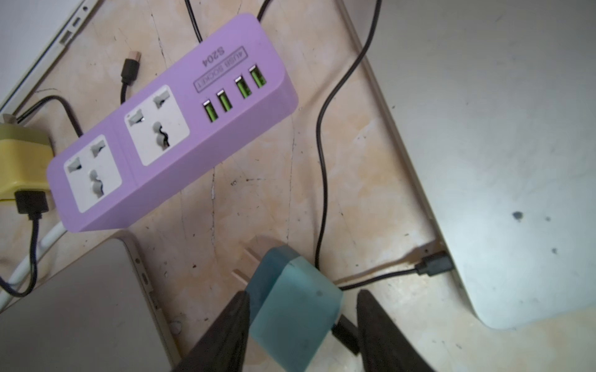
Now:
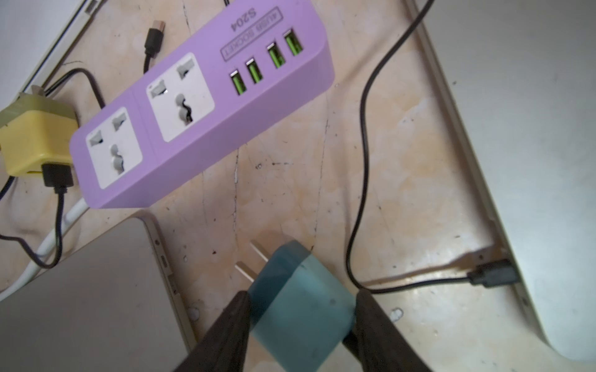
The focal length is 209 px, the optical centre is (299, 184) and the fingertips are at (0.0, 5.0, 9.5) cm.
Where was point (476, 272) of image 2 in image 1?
[421, 263]
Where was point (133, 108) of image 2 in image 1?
[111, 136]
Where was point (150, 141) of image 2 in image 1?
[129, 166]
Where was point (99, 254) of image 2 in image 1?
[78, 277]
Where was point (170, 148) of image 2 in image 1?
[149, 171]
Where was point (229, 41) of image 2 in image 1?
[201, 75]
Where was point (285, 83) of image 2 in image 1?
[252, 111]
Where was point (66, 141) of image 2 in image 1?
[42, 168]
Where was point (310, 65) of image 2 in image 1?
[273, 96]
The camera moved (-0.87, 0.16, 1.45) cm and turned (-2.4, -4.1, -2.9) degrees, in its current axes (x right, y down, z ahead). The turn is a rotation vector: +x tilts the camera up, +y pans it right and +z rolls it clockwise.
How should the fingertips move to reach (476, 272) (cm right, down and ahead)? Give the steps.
Same point in image 1: (421, 263)
Lens distortion: small
Without the rotation = (421, 263) rotated by (2.4, 4.1, 2.9) degrees = (436, 263)
Parallax in x = 436 - 476 = -40 px
Pixels from centre = 436 - 299 = 137 px
Depth = (focal length × move right - pixels from centre × move ahead) / parallax = (209 × (-0.87) - 137 × 1.45) / (-40) = (-181.83 - 198.65) / (-40) = -380.48 / (-40) = 9.5 cm
Right of the camera ≈ 8.1 cm
Down from the camera ≈ 3.8 cm
Offset = (right, down, depth) - fingertips = (8.1, 3.8, 9.5) - (0.0, 5.0, 9.5) = (8.1, -1.2, 0.0) cm
Would closing now pinch that exact spot? no
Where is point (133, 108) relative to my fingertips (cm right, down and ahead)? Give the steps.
Same point in image 1: (111, 136)
Lens distortion: small, but non-square pixels can throw off triangulation
Depth ≈ 11.5 cm
Right of the camera ≈ -9.2 cm
Down from the camera ≈ -3.9 cm
Offset = (right, down, depth) - fingertips = (-9.2, -3.9, 11.5) - (0.0, 5.0, 9.5) = (-9.2, -8.9, 2.0) cm
Would closing now pinch that exact spot? no
